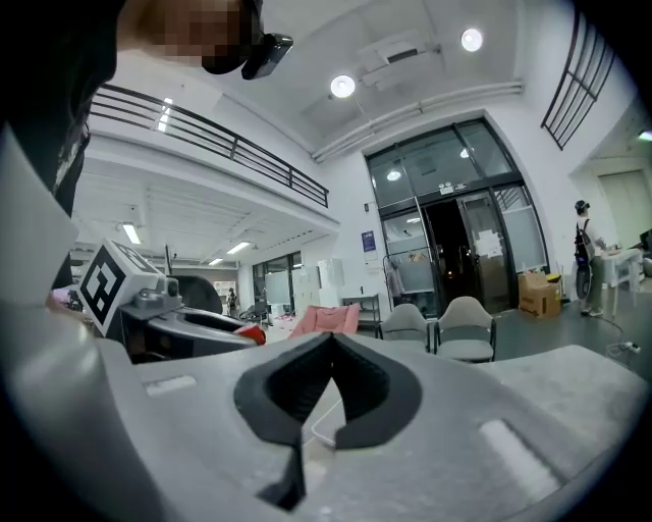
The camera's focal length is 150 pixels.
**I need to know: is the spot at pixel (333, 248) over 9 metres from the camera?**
No.

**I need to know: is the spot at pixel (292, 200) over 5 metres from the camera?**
No.

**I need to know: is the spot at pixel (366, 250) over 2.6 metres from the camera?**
Yes.

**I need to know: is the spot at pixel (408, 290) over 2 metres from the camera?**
Yes.

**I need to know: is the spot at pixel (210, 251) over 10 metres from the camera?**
No.

